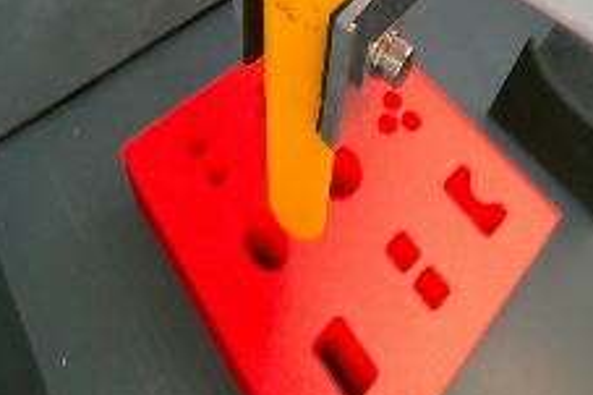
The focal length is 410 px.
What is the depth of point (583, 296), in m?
0.32
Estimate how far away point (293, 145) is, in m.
0.16
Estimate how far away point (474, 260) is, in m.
0.27
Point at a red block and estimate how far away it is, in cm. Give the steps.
Location: (340, 270)
Edge pixels: (213, 333), (508, 160)
Span in pixels = √((508 − 213)² + (333 − 160)²) = 342 px
Actual span ≈ 24.0 cm
Depth = focal length × actual span / span in pixels = 410 × 24.0 / 342 = 28.8 cm
